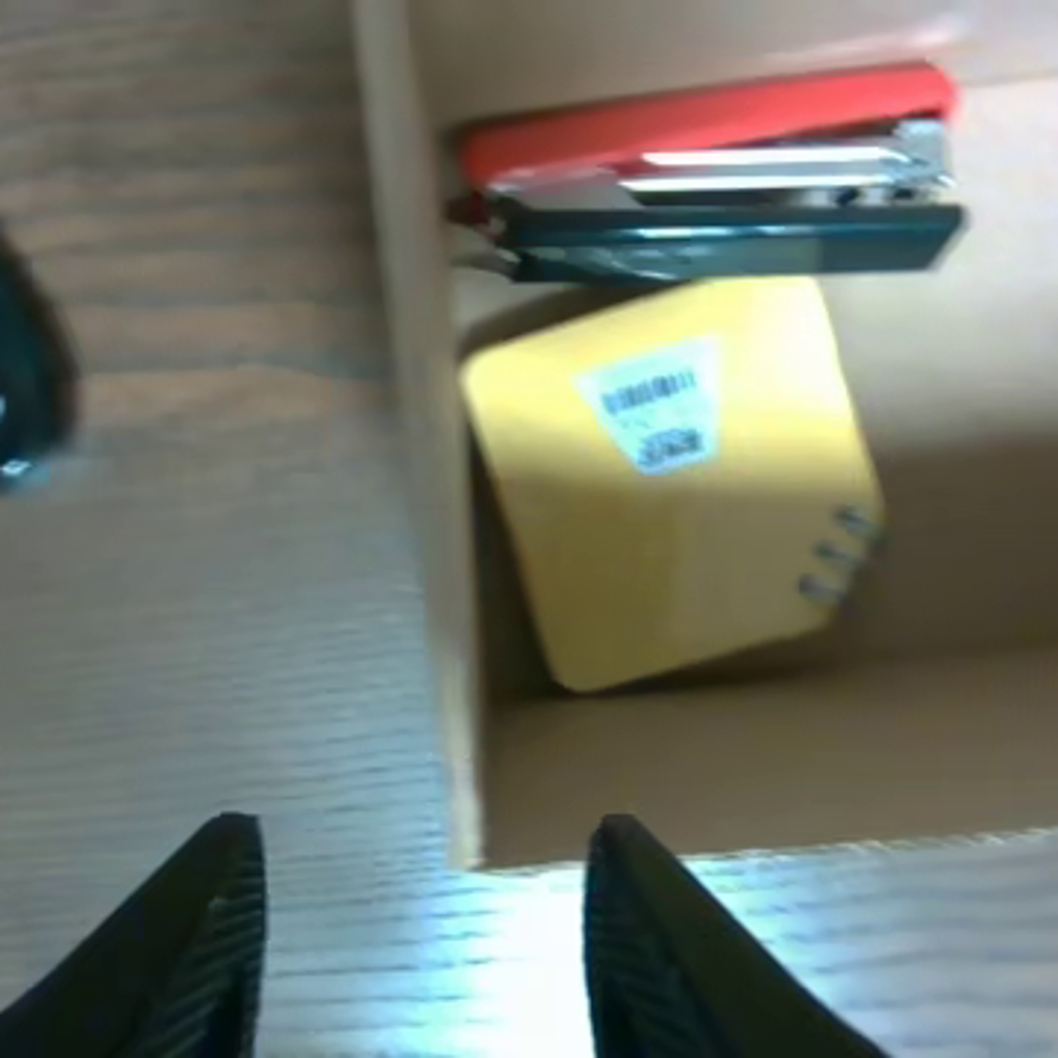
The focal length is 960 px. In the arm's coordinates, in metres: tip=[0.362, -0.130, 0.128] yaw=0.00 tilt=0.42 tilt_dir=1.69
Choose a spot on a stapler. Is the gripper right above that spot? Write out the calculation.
Stapler: pixel (718, 163)
Spot straight below the gripper: (423, 764)
Offset right in the image ~ 0.057 m
Offset up in the image ~ 0.106 m
Image right, in the arm's axes = (cos(yaw), sin(yaw)) = (cos(0.00), sin(0.00)) = (1.000, 0.000)
Image up, in the arm's axes = (-sin(yaw), cos(yaw)) = (0.000, 1.000)
Move = offset right * image right + offset up * image up = 0.057 * (1.000, 0.000) + 0.106 * (0.000, 1.000) = (0.057, 0.106) m
New position = tip + move = (0.362, -0.130) + (0.057, 0.106) = (0.419, -0.024) m
Distance to move = sqrt(0.057**2 + 0.106**2) = 0.120 m
Lined up (within 0.02 m)? 0.120 >= 0.02, so no
